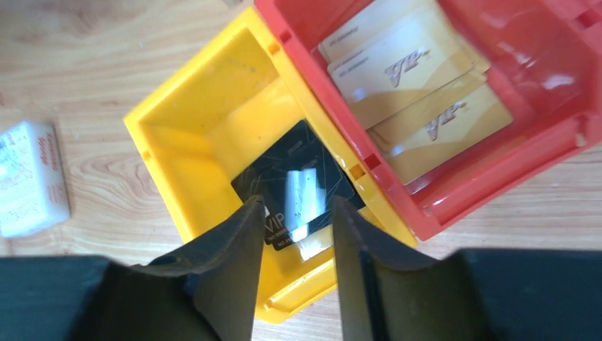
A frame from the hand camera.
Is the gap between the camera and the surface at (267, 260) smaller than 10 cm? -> no
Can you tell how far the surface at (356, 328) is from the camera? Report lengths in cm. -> 8.5 cm
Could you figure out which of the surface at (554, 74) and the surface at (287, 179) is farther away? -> the surface at (287, 179)
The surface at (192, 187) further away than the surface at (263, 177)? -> no
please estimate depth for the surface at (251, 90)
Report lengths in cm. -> 25.2 cm
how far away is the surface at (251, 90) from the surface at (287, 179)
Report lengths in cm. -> 7.9 cm
